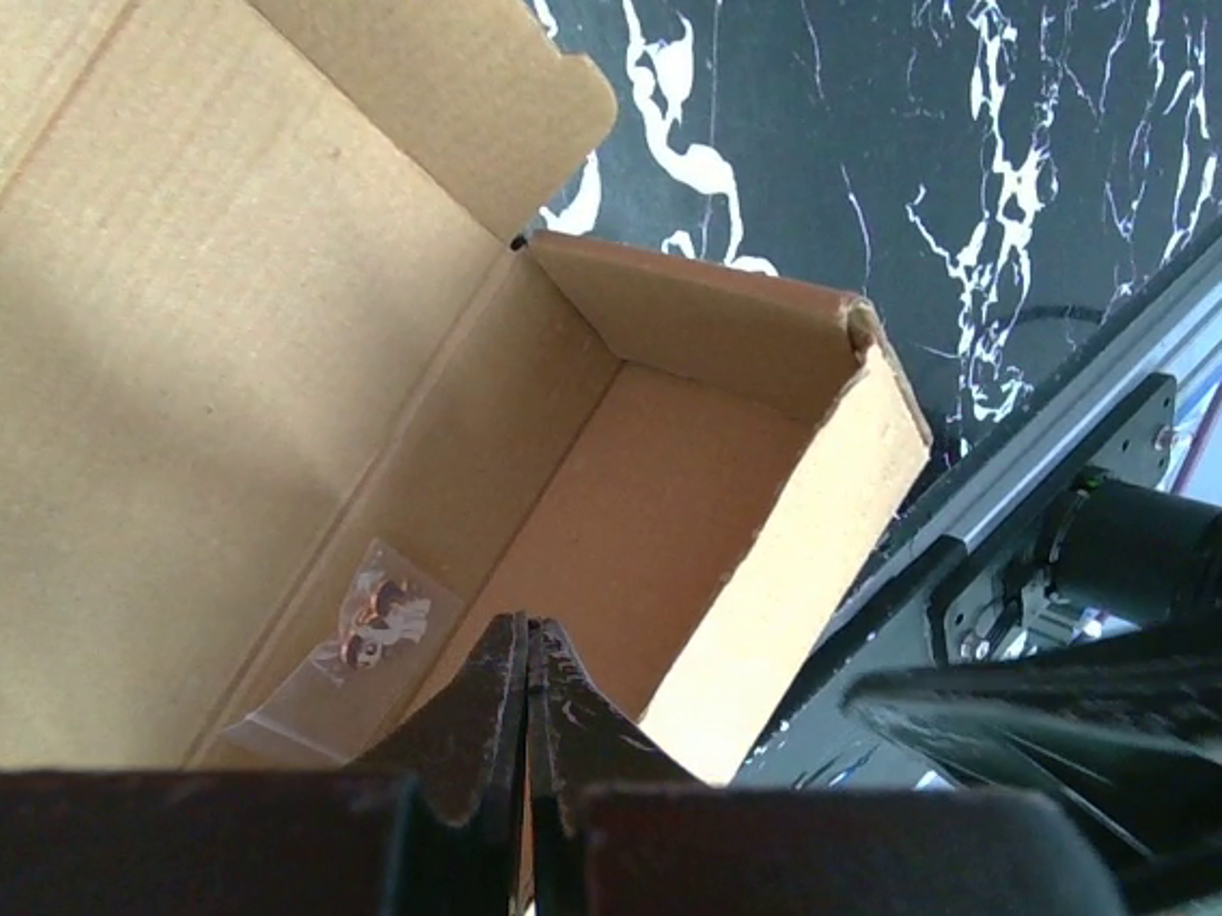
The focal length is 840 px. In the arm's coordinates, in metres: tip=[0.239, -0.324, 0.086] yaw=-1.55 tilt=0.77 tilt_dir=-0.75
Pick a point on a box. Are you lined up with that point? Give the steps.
Box: pixel (199, 324)
Where the gripper would land if it went straight down: (357, 517)
Offset right in the image ≈ -0.033 m
Offset up in the image ≈ 0.049 m
Image right, in the arm's axes = (cos(yaw), sin(yaw)) = (cos(-1.55), sin(-1.55)) = (0.021, -1.000)
Image up, in the arm's axes = (-sin(yaw), cos(yaw)) = (1.000, 0.021)
Move = offset right * image right + offset up * image up = -0.033 * (0.021, -1.000) + 0.049 * (1.000, 0.021) = (0.048, 0.034) m
Goal = tip + move = (0.239, -0.324) + (0.048, 0.034) = (0.287, -0.290) m
Distance to move = sqrt(0.048^2 + 0.034^2) = 0.059 m
Lined up (within 0.02 m)? 0.059 >= 0.02, so no
